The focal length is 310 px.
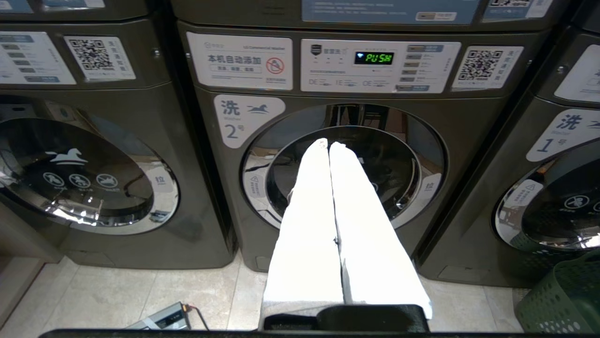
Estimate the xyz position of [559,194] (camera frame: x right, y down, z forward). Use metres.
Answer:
(0.682, 0.057, 0.799)

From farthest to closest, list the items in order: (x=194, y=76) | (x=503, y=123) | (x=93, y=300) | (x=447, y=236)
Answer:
(x=93, y=300), (x=447, y=236), (x=503, y=123), (x=194, y=76)

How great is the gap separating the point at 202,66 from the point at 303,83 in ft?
0.64

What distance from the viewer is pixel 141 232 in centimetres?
100.8

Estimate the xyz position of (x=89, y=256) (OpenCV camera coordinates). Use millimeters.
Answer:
(-815, 325, 1180)

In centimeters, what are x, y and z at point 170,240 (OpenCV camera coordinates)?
(-45.5, 23.9, 107.6)

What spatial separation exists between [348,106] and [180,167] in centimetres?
46.9

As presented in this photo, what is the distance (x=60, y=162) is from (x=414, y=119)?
0.90m

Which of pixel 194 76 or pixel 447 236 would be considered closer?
pixel 194 76

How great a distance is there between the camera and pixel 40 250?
3.872 ft

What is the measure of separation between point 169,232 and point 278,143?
0.57 meters

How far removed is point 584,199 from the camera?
2.654ft

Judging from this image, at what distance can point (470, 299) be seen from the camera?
1198 millimetres

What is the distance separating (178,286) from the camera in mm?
1213

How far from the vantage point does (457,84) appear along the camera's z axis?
23.51 inches

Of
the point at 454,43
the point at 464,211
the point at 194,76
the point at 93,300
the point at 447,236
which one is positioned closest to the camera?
the point at 454,43

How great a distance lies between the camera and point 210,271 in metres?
1.26

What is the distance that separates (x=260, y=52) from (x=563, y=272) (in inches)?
47.10

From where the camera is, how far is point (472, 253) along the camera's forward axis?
1.05 m

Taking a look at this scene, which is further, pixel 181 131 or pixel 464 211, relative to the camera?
pixel 464 211

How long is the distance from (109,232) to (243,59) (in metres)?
0.79

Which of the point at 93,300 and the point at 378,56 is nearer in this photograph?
the point at 378,56

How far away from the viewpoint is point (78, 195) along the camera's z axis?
0.90 m
